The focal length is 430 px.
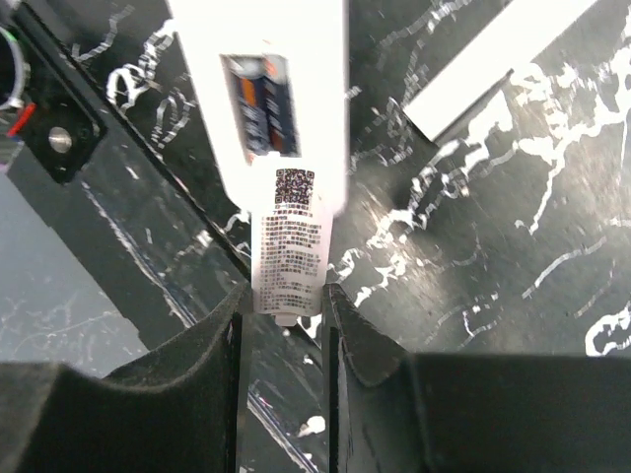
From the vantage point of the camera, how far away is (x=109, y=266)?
0.357 meters

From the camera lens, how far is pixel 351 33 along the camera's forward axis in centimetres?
25.7

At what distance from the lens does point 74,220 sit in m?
0.360

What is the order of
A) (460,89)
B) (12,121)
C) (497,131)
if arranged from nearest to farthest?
(460,89) → (497,131) → (12,121)

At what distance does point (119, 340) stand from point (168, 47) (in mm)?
244

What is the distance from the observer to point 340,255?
0.287 metres

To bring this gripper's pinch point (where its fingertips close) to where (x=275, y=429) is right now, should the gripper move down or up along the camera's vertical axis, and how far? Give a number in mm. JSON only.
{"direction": "down", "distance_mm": 132}

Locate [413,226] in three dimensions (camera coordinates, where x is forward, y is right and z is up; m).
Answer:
(0.268, 0.061, 0.006)

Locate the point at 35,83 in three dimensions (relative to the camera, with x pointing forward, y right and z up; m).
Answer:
(0.338, -0.225, 0.123)

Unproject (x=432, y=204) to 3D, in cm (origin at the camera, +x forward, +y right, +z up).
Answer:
(26.1, 7.1, 1.9)

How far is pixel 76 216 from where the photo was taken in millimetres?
358

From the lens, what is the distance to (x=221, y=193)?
1.007ft

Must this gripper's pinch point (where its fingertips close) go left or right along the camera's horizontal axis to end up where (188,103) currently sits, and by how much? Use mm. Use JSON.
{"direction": "left", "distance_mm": 80}

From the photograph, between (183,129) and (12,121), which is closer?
(183,129)

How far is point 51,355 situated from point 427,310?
356 millimetres

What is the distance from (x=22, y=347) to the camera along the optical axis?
0.417 metres

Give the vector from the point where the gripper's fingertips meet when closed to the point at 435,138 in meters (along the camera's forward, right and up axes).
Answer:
(0.078, 0.073, 0.071)

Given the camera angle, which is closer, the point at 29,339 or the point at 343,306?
the point at 343,306

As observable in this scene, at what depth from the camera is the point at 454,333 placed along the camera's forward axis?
273 millimetres

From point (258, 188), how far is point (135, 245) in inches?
10.15

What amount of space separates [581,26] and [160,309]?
1.107 feet

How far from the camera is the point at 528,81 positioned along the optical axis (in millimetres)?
232

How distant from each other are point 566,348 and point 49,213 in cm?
40.7

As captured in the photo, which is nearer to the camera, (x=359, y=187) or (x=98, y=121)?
(x=359, y=187)

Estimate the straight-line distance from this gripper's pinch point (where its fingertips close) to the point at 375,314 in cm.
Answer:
15.1

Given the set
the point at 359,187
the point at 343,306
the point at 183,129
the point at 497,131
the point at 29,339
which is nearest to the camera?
the point at 343,306

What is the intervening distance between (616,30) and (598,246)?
112 millimetres
